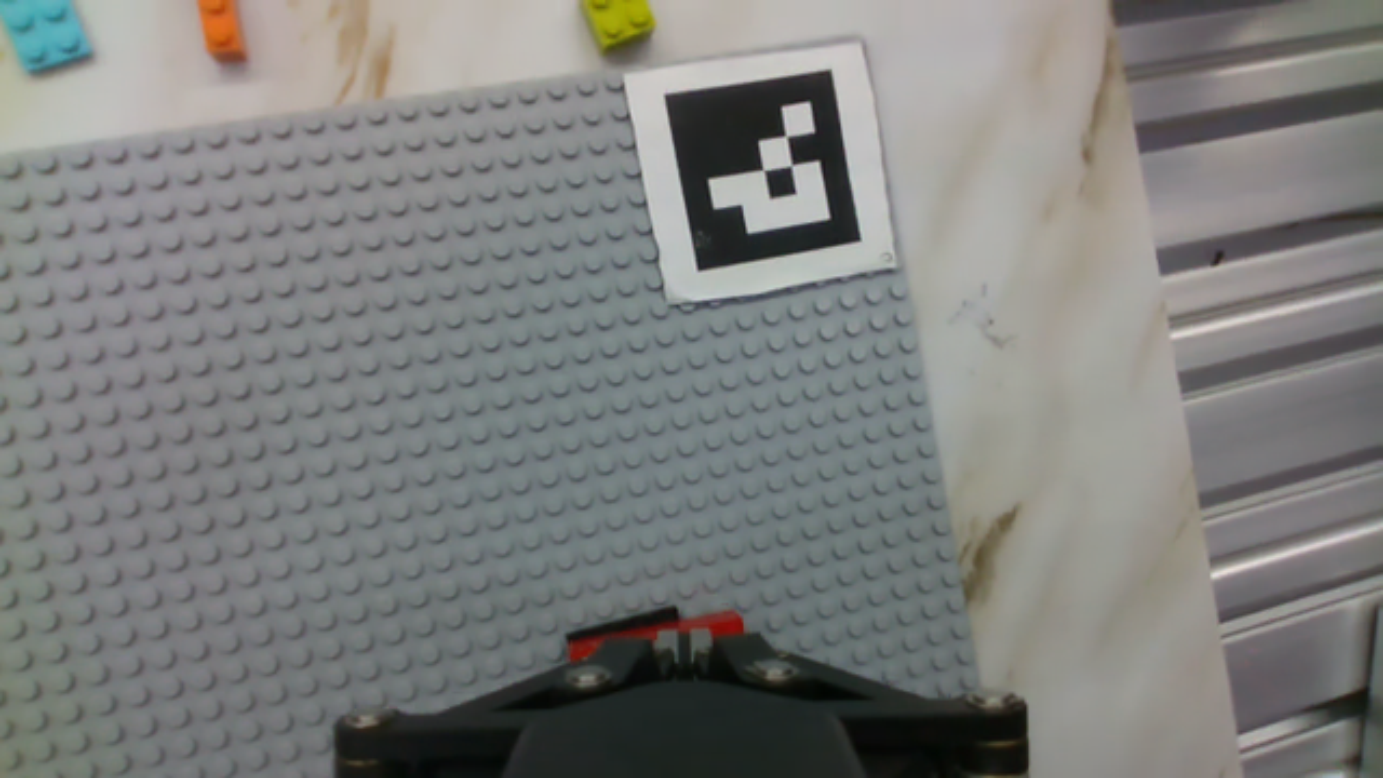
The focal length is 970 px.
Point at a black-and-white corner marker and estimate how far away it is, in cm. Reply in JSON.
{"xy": [757, 126], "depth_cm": 27.9}
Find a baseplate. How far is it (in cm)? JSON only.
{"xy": [392, 450], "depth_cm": 26.1}
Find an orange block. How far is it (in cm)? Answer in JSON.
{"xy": [223, 35], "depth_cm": 24.3}
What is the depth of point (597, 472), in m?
0.27
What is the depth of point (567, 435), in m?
0.27
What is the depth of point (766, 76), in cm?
27.9
